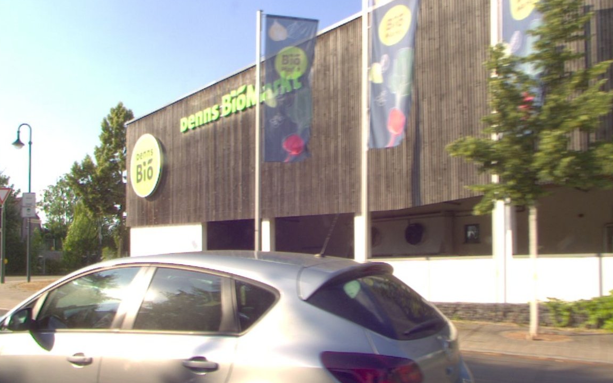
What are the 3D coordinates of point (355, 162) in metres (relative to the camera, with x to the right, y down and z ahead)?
(1.51, -0.86, 16.66)

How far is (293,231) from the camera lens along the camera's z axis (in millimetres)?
27630

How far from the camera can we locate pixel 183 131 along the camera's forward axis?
79.0 ft

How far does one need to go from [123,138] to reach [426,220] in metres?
19.5

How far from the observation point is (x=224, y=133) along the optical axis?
21850 mm

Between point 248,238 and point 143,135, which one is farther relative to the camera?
point 248,238

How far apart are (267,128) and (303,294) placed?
12318mm

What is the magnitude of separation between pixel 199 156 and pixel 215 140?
129 centimetres

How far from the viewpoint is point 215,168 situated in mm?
22113

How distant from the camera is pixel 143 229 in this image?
1051 inches

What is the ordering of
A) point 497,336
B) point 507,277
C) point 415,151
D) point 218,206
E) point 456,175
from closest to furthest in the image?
point 497,336, point 507,277, point 456,175, point 415,151, point 218,206

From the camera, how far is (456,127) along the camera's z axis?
14.3 m

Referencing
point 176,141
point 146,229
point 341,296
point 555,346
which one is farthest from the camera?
point 146,229

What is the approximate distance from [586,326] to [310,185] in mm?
10074

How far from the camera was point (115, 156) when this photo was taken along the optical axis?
3027cm

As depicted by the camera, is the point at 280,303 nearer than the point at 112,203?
Yes

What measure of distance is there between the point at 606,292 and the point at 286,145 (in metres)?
8.47

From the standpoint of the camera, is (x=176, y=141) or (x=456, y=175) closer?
(x=456, y=175)

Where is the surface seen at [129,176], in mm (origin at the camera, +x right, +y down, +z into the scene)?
(-9557, -804, 27792)

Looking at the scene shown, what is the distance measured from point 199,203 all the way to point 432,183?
37.9 ft

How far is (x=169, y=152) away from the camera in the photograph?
2496 centimetres

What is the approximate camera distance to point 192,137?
2352 cm

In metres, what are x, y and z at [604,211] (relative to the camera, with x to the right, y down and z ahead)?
(9.62, 0.66, 17.37)
